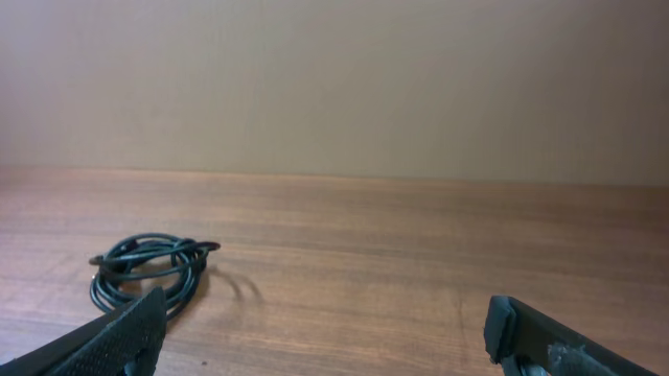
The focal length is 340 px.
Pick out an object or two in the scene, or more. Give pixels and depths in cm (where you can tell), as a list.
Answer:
- cables (146, 269)
- plain beige wall (335, 84): 56.7 cm

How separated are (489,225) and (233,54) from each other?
486mm

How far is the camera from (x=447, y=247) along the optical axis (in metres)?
0.427

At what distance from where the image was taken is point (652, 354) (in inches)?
11.14

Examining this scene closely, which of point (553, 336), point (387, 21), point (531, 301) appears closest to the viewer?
point (553, 336)

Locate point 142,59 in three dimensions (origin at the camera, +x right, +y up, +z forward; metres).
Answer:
(-0.337, 0.229, 0.600)

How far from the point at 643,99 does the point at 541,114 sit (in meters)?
0.138

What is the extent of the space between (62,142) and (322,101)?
1.854 feet

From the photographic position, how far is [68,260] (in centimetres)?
42.4

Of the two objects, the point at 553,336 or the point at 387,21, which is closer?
the point at 553,336

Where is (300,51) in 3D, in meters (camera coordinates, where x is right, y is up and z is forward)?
(-0.050, 0.222, 0.554)

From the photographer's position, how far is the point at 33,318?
341 millimetres

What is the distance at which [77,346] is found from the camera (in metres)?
0.064

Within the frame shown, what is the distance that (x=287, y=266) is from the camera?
402mm

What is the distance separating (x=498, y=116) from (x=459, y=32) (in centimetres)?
14.8

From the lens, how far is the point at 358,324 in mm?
321

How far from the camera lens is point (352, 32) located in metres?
0.530

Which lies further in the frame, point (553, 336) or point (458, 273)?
point (458, 273)
